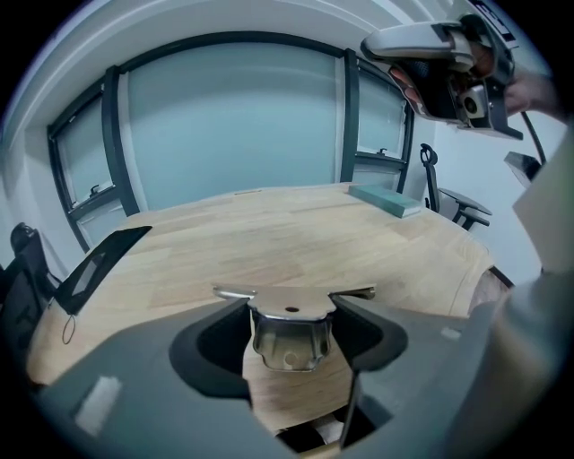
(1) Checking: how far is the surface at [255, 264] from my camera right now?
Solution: Approximately 201 millimeters
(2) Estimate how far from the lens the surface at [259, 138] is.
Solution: Approximately 770 millimeters
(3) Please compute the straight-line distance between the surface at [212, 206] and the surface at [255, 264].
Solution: Approximately 355 millimeters
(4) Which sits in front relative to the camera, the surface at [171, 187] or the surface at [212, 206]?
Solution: The surface at [212, 206]
